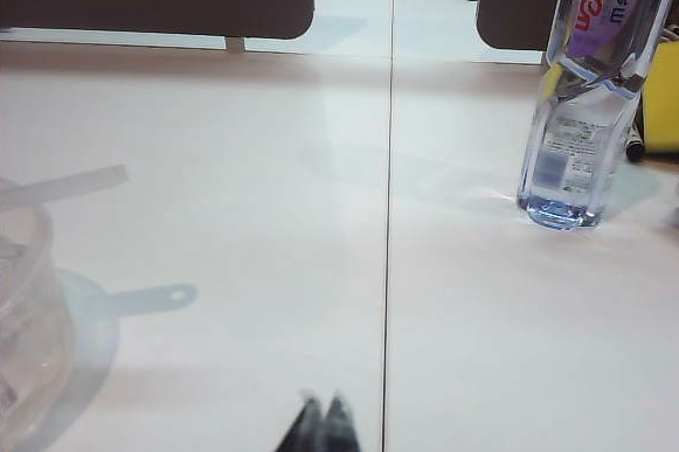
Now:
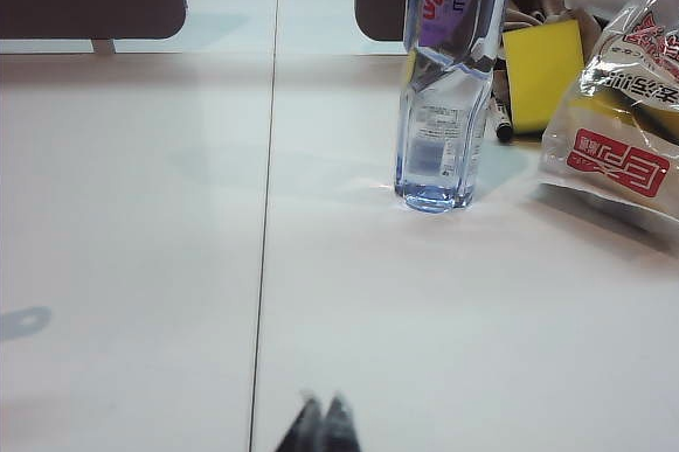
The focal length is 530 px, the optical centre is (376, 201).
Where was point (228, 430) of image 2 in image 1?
[360, 425]
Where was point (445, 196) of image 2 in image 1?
[572, 214]
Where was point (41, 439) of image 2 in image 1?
[189, 410]
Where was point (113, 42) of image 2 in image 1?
[244, 40]
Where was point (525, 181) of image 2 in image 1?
[659, 204]
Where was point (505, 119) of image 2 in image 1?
[636, 137]
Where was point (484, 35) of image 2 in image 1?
[638, 51]
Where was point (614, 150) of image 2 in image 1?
out of view
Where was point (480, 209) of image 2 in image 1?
[610, 230]
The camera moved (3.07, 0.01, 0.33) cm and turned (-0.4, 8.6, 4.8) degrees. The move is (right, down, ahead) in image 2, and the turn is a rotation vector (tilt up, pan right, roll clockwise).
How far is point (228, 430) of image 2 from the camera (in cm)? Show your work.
Same point in image 1: (360, 425)
Lens distortion: small
Without the rotation = (360, 425) rotated by (0.4, -8.6, -4.8) degrees = (299, 427)
Parallax in x = 299 − 228 = 71 px
Pixels from centre = 299 − 376 = -77 px
Depth = (focal length × move right − pixels from centre × move ahead) / parallax = (530 × 3.07 − (-77) × 0.33) / 71 = (1627.1 − (-25.41)) / 71 = 1652.51 / 71 = 23.3 cm
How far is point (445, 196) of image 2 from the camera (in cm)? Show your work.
Same point in image 1: (572, 214)
Lens distortion: small
Without the rotation = (572, 214) rotated by (0.4, -8.6, -4.8) degrees = (486, 197)
Parallax in x = 486 − 445 = 41 px
Pixels from centre = 486 − 376 = 110 px
Depth = (focal length × move right − pixels from centre × move ahead) / parallax = (530 × 3.07 − 110 × 0.33) / 41 = (1627.1 − 36.3) / 41 = 1590.8 / 41 = 38.8 cm
